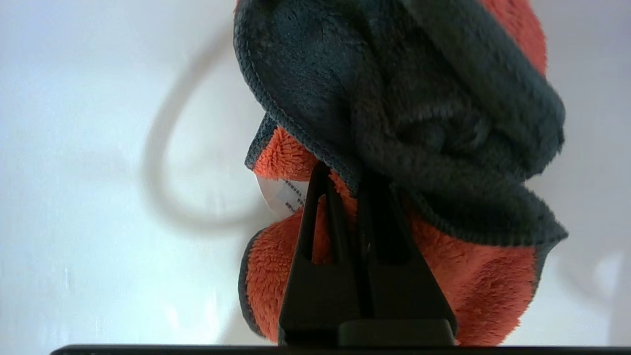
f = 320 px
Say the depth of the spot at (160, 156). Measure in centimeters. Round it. 18 centimetres
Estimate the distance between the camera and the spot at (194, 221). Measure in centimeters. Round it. 19 centimetres
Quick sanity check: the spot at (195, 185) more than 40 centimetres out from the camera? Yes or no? No
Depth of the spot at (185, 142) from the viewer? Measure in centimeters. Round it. 18 centimetres
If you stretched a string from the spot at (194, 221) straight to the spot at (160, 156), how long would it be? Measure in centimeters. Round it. 4 centimetres
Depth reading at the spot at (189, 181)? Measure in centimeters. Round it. 18 centimetres
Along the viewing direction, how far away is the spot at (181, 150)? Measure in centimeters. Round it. 18 centimetres
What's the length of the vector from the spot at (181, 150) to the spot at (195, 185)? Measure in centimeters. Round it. 2 centimetres
